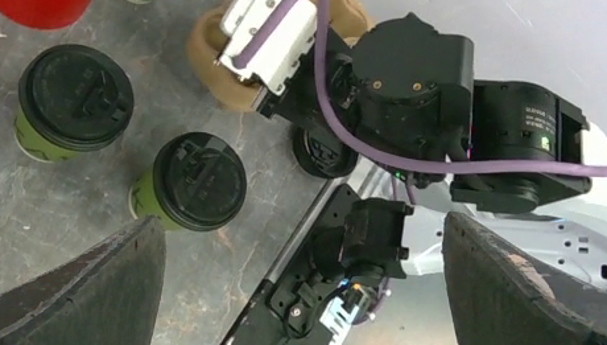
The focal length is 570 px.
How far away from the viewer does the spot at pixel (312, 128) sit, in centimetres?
43 centimetres
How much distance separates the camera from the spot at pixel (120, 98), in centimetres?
48 centimetres
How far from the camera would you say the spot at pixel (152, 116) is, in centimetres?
62 centimetres
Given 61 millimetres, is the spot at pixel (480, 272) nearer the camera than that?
No
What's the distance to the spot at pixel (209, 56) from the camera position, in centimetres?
59 centimetres
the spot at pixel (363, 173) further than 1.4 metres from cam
No
